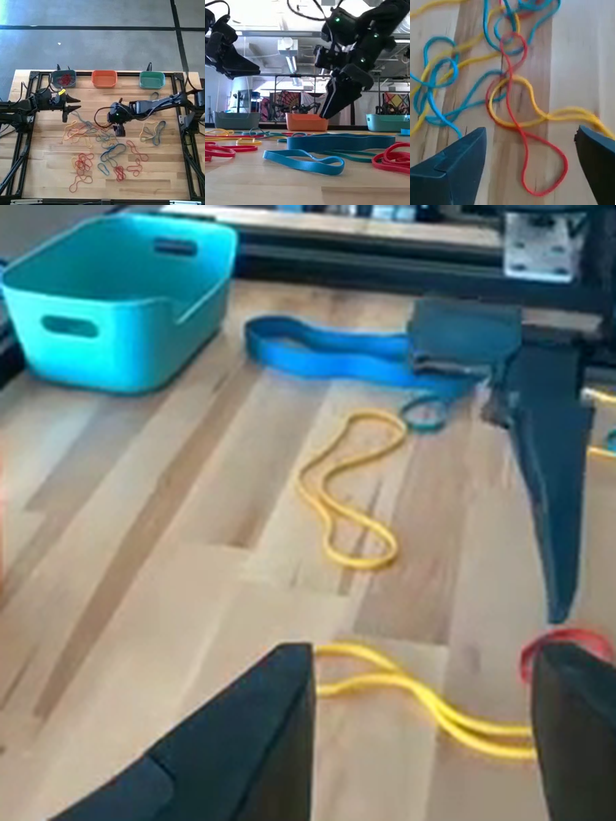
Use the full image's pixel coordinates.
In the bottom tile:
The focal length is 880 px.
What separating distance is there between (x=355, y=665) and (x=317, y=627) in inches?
1.02

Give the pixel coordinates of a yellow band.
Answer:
(427, 703)

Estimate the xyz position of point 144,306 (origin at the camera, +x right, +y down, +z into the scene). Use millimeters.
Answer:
(-86, -110, 475)

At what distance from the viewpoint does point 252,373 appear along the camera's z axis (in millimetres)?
538

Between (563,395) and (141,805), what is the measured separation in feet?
0.744

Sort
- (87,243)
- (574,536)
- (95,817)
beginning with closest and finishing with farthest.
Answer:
(95,817) < (574,536) < (87,243)

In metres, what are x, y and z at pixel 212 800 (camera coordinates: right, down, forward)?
(-0.007, 0.022, 0.066)

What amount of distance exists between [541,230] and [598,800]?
0.694 m

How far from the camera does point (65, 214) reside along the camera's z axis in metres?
3.635

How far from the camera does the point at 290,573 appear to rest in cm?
37.8

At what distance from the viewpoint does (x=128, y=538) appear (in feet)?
1.308

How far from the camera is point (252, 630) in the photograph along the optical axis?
34.8 cm

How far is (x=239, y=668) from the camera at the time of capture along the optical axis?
331 mm

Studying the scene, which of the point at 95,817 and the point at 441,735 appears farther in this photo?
the point at 441,735

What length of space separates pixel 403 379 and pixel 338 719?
0.266m

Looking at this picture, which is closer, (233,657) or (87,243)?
(233,657)

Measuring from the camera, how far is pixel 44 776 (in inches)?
11.39

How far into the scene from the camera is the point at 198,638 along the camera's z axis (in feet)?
1.128
